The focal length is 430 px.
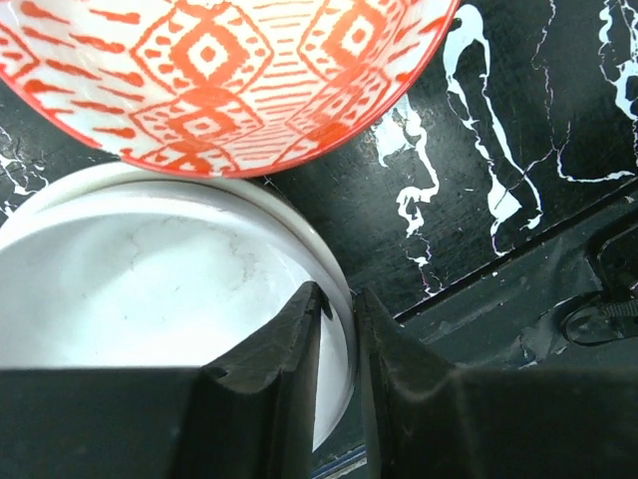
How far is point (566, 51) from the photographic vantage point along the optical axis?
0.562 feet

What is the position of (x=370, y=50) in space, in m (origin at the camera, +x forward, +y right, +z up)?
(0.118, 0.014, 0.052)

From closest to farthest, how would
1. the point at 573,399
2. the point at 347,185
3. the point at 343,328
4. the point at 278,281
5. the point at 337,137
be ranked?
the point at 573,399, the point at 337,137, the point at 343,328, the point at 278,281, the point at 347,185

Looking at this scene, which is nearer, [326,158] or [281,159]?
[281,159]

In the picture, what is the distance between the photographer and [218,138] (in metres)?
0.12

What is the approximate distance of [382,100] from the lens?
0.317ft

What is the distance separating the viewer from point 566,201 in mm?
196

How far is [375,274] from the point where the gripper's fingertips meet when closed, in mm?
59

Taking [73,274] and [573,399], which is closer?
[573,399]

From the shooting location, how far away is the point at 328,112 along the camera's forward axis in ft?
0.36

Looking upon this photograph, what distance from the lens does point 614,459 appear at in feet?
0.09

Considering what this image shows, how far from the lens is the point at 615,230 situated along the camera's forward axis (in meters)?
0.20

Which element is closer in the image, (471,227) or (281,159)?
(281,159)

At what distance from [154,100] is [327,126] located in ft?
0.18

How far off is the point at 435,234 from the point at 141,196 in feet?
0.43

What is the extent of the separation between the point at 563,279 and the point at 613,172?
0.190 feet

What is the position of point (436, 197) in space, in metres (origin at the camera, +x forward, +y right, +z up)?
(0.192, 0.053, 0.019)

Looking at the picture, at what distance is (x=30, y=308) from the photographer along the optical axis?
0.14m

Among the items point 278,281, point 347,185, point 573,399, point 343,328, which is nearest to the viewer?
point 573,399

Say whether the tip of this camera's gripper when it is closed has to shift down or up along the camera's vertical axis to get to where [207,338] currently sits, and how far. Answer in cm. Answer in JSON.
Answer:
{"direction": "down", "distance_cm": 2.0}

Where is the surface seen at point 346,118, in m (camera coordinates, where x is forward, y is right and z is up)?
(0.101, 0.007, 0.028)

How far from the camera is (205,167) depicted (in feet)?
0.34

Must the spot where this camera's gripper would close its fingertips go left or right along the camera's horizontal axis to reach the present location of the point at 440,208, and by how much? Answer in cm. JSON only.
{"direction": "right", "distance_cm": 4.9}

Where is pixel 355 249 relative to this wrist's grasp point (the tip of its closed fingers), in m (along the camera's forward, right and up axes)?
(0.050, 0.011, 0.014)

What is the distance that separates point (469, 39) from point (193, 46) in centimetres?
10.5

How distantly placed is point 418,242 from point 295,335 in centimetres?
11.5

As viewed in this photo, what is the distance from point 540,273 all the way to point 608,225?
40mm
